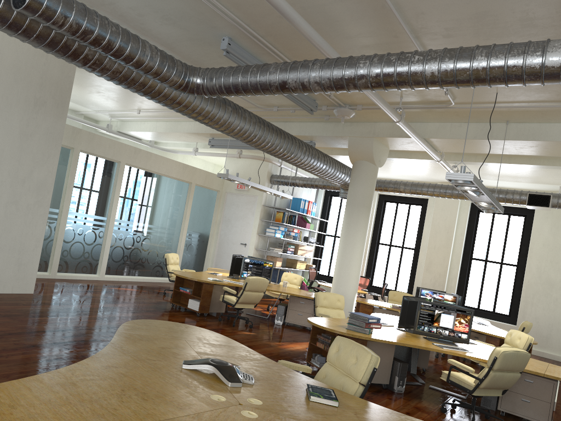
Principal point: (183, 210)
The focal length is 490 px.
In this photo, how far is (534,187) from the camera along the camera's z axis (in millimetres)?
13150

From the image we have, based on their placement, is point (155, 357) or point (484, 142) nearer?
point (155, 357)

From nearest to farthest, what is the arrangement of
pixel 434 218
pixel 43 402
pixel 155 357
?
pixel 43 402
pixel 155 357
pixel 434 218

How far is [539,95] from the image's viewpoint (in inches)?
268

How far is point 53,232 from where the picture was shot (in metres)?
11.1

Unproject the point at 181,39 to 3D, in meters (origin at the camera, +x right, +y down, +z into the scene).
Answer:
(-0.04, -2.52, 7.16)

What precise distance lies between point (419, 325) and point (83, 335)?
16.0ft

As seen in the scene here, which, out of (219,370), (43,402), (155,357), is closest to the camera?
(43,402)

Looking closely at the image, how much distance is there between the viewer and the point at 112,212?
1226 centimetres

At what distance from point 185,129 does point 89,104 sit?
263cm

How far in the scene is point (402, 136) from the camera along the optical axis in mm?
9291

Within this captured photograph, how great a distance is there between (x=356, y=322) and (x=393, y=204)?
16.9 metres

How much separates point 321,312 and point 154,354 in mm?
5584

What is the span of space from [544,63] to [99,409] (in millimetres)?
4060

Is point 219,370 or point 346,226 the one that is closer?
point 219,370

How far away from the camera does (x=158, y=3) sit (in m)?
6.12

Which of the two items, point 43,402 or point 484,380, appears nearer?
point 43,402

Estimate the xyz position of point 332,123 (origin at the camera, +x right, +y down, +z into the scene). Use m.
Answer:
(3.14, -1.83, 10.22)

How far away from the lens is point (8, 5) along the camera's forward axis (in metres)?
4.60

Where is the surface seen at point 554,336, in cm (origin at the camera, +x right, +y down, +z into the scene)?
(981, 334, 1286)

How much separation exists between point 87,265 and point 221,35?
7.05 meters

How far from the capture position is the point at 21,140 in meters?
8.43

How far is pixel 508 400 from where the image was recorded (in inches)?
255
